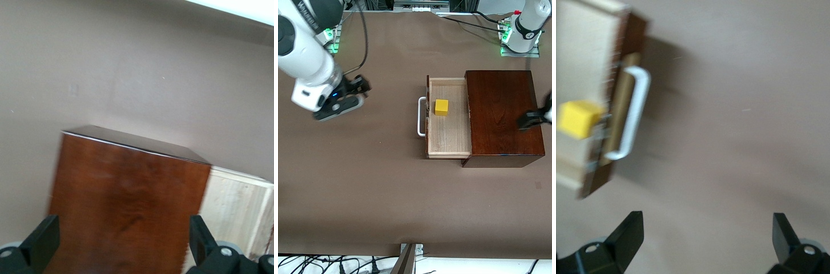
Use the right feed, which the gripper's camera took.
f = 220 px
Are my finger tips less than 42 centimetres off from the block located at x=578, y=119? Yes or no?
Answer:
yes
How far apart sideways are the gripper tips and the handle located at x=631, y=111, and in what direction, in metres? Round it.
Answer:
left by 0.16 metres
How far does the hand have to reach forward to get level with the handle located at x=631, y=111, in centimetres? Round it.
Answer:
26 centimetres
